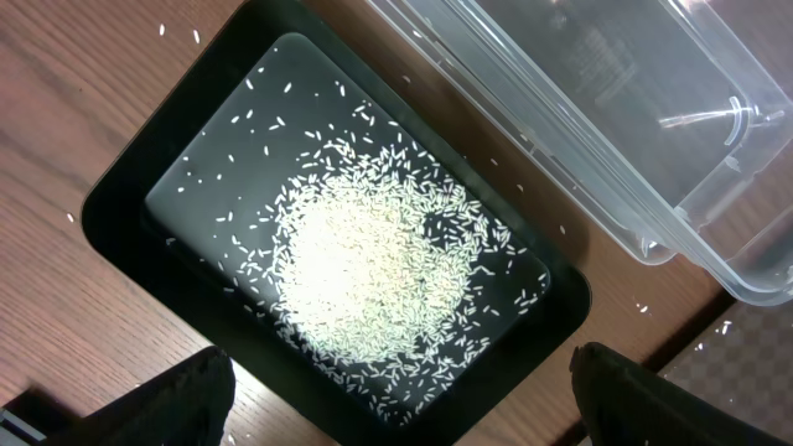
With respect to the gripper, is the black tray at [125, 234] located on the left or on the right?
Left, I think.
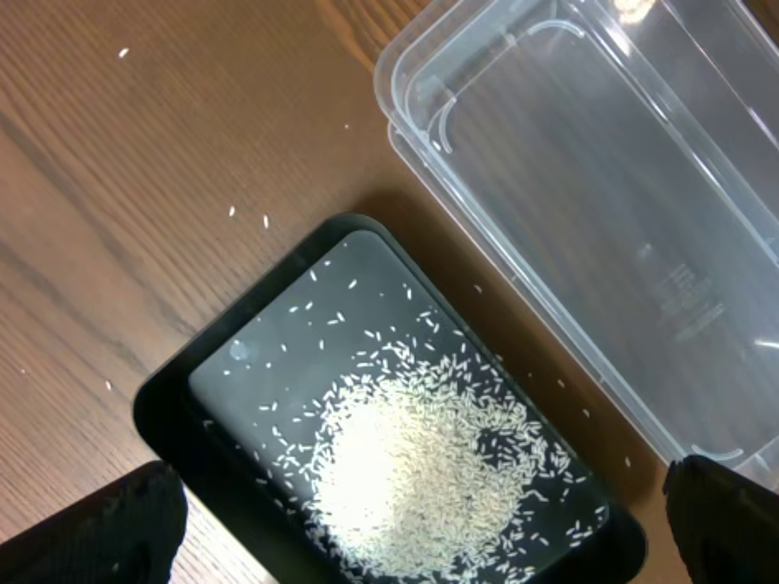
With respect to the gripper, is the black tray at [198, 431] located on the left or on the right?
Left, I think.
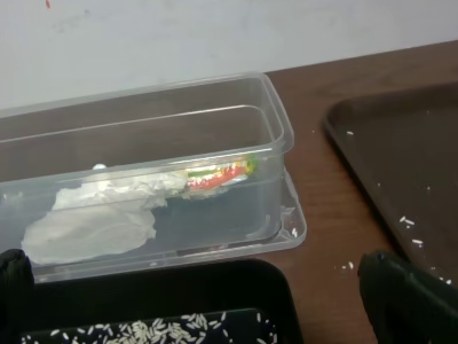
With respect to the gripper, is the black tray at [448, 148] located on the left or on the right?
Right, I think.
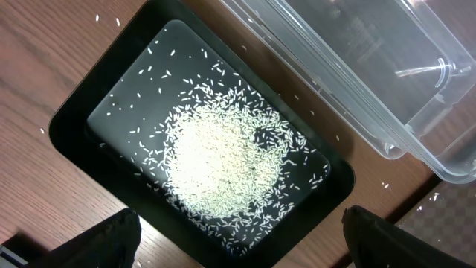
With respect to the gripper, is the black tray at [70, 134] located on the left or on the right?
Left, I think.
